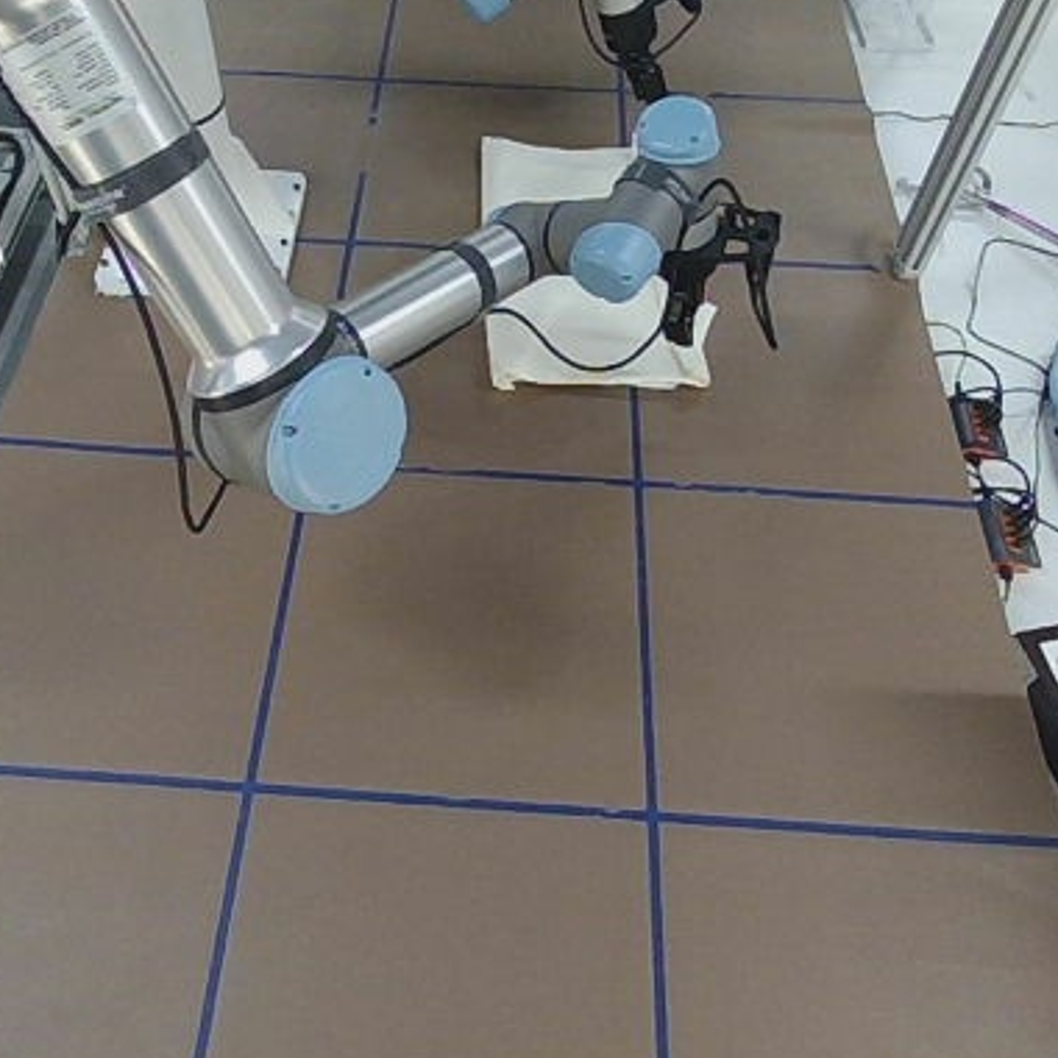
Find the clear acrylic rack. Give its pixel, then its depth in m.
(895, 9), 1.975 m
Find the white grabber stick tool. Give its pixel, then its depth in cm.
(978, 187), 166.6 cm
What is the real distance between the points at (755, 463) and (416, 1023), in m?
0.73
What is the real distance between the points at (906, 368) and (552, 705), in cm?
68.1
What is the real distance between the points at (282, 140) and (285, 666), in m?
0.91
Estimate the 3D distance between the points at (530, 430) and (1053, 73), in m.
1.38
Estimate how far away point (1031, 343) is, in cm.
150.6
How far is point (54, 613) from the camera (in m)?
1.13
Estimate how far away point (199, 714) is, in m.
1.06
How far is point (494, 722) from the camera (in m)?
1.06
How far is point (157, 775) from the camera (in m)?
1.03
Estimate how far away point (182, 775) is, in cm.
102.5
